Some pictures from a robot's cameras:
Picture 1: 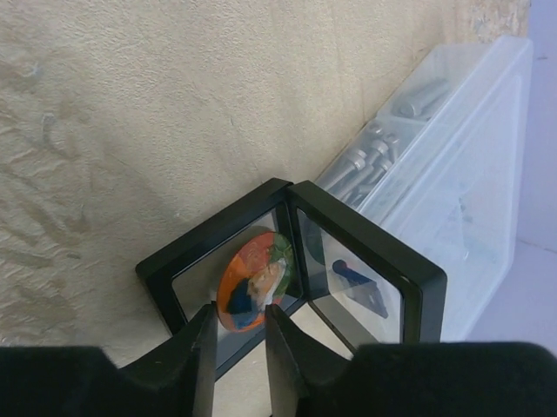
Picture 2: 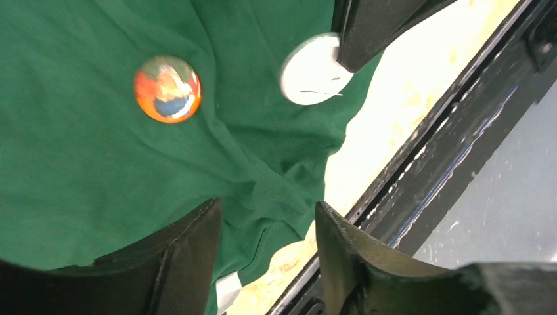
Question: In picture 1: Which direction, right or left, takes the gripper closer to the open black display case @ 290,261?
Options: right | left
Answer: right

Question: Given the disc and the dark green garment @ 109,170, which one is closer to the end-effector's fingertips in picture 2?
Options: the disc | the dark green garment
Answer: the disc

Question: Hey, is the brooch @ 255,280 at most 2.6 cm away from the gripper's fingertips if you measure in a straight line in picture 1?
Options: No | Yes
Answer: Yes

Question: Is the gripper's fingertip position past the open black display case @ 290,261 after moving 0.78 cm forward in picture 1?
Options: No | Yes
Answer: No

